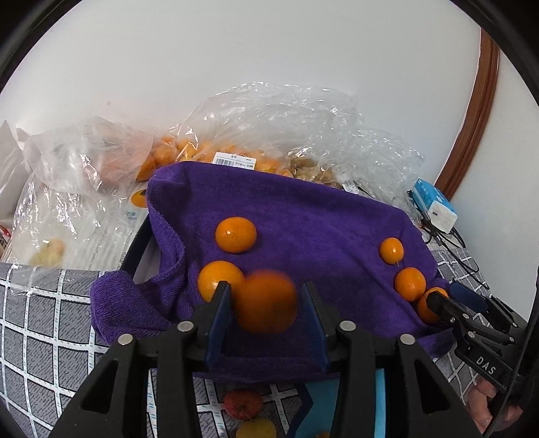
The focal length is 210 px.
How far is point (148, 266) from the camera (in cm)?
14.0
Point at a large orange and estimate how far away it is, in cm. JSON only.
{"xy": [410, 285], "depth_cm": 17.5}
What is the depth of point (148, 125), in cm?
28.4
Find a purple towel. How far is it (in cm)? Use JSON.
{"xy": [320, 235], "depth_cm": 23.2}
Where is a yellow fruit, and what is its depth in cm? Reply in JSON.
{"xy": [218, 271], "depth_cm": 13.4}
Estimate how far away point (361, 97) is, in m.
0.310
